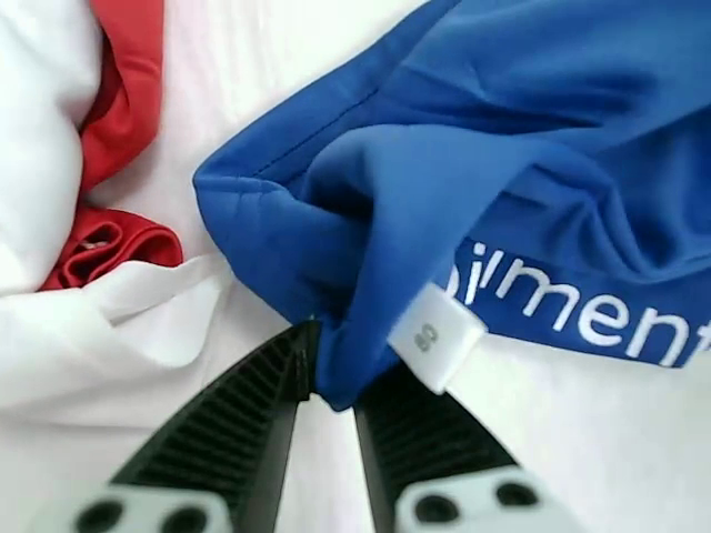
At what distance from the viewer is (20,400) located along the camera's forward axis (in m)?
0.14

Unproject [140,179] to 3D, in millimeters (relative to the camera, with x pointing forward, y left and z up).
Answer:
(179, 76, 31)

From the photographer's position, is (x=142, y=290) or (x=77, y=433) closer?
(x=142, y=290)

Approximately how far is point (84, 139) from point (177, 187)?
0.03m

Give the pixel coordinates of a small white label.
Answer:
[437, 333]

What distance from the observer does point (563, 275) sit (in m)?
0.14

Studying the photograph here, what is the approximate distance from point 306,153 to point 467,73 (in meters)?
0.05

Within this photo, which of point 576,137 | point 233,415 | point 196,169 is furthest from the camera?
point 196,169

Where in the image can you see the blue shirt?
[522,144]

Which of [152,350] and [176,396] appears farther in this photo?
[176,396]

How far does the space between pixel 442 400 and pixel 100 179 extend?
5.15 inches

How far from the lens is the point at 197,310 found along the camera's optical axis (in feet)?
0.52

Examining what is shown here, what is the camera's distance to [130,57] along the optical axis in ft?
0.49

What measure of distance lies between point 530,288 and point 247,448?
9.0 centimetres

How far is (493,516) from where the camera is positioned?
0.07 metres

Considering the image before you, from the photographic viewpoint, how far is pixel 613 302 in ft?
0.45

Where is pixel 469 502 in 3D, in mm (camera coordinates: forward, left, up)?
(73, -17, -34)

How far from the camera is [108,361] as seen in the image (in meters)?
0.14

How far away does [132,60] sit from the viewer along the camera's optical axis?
151mm
